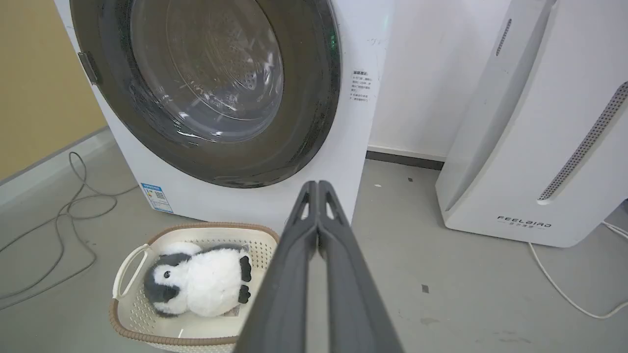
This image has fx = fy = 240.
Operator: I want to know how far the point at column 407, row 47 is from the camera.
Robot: ~77 cm
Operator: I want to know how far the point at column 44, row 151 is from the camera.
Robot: ~87 cm
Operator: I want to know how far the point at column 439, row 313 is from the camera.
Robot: ~56 cm
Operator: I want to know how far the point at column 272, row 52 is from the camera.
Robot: ~41 cm
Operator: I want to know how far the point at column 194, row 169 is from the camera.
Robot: ~53 cm
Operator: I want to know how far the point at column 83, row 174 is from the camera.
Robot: ~93 cm
